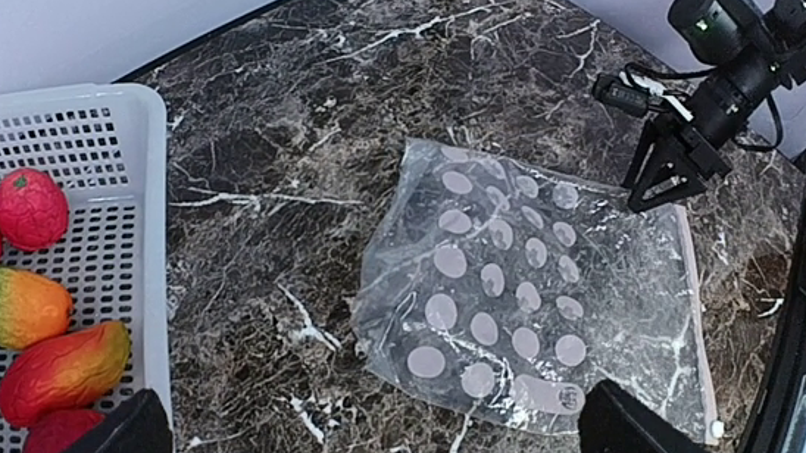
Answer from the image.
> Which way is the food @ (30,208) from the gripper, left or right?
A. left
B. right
A
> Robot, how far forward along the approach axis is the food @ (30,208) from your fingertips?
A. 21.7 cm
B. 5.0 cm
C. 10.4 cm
A
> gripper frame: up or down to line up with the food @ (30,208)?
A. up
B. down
B
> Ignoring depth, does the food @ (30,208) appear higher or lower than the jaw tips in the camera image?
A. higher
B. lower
A
